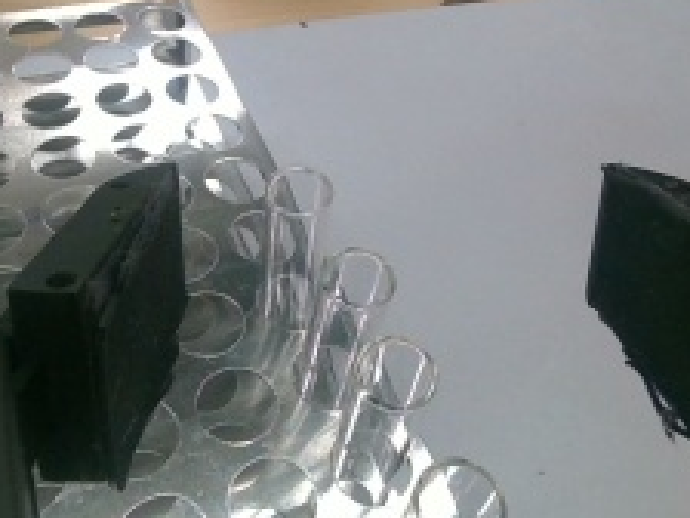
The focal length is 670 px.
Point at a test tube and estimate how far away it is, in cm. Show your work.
Position in the image: (291, 248)
Edge pixels: (266, 246), (318, 249)
Apparent span = sqrt((318 - 266)**2 + (249 - 246)**2) = 52 px
Actual span ~ 1.5 cm
Depth = focal length * actual span / apparent span = 670 * 1.5 / 52 = 19.3 cm
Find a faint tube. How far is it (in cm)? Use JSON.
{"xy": [340, 325], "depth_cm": 17.5}
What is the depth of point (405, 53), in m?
0.40
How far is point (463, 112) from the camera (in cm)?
37.1
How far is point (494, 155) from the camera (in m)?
0.35
